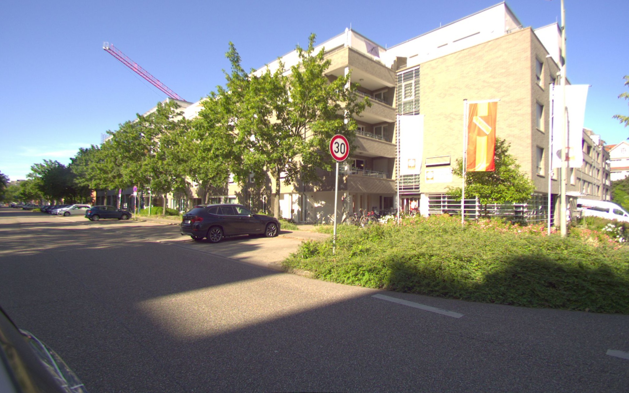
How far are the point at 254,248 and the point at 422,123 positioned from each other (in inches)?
430

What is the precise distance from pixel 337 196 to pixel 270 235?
38.4 ft

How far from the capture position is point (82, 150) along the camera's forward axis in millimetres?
51193

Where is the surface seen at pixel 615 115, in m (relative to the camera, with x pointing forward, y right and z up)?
(12.07, 11.29, 2.86)

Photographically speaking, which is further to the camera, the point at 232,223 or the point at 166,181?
the point at 166,181

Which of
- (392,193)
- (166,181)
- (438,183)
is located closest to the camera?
(438,183)

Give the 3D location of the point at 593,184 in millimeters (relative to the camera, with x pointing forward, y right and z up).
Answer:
(52956, 45938, 1674)

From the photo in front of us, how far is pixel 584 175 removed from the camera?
46.5 metres

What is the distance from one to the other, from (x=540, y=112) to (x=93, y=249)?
87.4 feet

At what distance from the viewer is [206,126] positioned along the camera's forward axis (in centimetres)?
1747

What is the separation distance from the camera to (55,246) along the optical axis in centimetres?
1241

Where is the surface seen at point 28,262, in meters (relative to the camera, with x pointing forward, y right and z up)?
(8.62, -7.42, -1.73)

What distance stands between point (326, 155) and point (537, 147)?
13.7 meters

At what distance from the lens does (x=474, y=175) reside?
51.4ft

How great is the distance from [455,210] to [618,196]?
3240 inches

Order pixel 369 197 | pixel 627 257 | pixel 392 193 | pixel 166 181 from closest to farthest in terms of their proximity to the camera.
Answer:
pixel 627 257
pixel 392 193
pixel 369 197
pixel 166 181

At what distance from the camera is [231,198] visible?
3417 centimetres

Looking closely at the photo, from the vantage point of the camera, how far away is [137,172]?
30120 mm

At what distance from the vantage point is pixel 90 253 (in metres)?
10.1

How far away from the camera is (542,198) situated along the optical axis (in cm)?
2374

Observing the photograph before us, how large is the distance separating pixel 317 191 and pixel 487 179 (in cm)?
1189

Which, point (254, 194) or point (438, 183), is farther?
point (254, 194)
